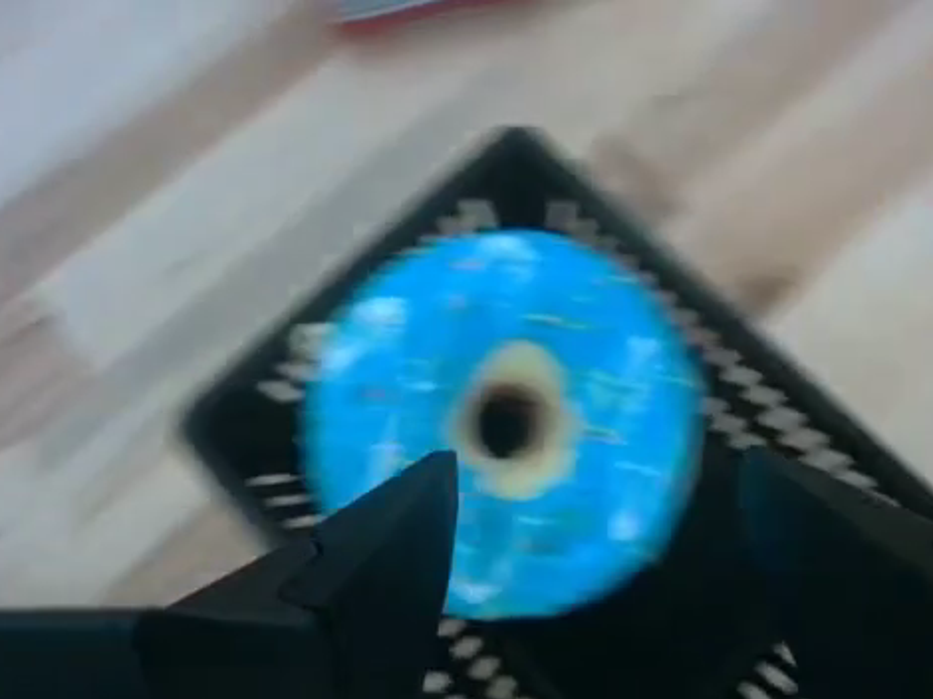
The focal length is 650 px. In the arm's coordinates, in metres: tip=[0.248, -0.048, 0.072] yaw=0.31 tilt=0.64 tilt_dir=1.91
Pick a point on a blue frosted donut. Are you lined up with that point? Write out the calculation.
Blue frosted donut: pixel (503, 416)
Going straight down, the gripper lands at: (600, 488)
Offset right in the picture ≈ -0.019 m
Offset up in the picture ≈ 0.015 m
Picture right, in the arm's axes = (cos(yaw), sin(yaw)) = (cos(0.31), sin(0.31)) = (0.952, 0.305)
Picture up, in the arm's axes = (-sin(yaw), cos(yaw)) = (-0.305, 0.952)
Move = offset right × picture right + offset up × picture up = -0.019 × (0.952, 0.305) + 0.015 × (-0.305, 0.952) = (-0.023, 0.008) m
New position = tip + move = (0.248, -0.048) + (-0.023, 0.008) = (0.225, -0.040) m
Distance to move = √((-0.023)² + 0.008²) = 0.024 m
Lined up (within 0.02 m)? 0.024 ≥ 0.02, so no
